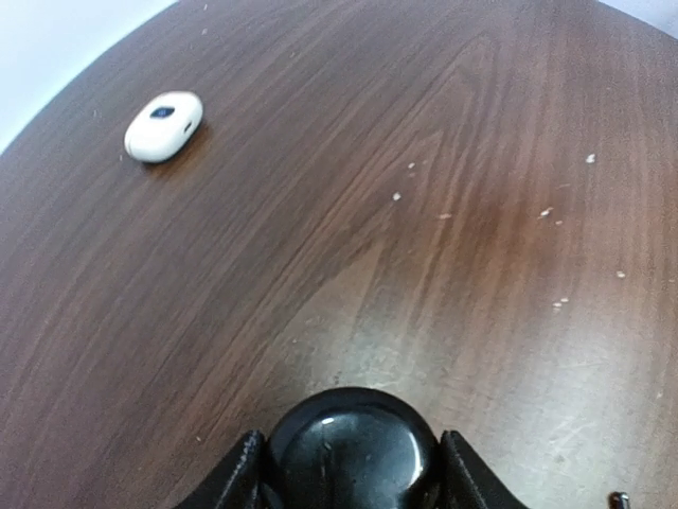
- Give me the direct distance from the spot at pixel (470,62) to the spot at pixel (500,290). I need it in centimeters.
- 17.8cm
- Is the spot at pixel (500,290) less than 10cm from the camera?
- No
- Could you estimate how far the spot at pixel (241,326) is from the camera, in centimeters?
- 14.5cm
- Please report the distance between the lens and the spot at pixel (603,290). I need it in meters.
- 0.137m
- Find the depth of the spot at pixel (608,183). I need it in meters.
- 0.163m
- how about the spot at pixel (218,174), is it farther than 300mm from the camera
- No
